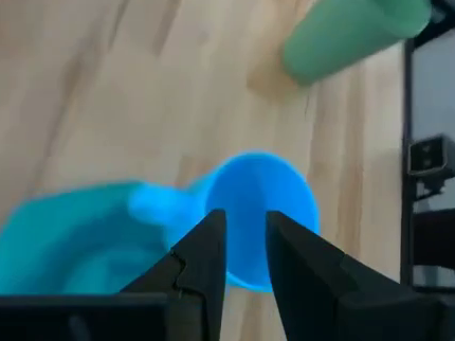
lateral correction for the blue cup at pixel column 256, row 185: right
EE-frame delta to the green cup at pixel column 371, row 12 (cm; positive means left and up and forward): [-11.6, 7.8, 20.7]
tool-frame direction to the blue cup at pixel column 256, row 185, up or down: down
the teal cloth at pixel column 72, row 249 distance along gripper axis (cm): 10.5
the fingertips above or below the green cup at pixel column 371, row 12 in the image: below
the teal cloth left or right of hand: left
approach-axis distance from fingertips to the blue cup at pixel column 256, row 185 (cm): 13.9
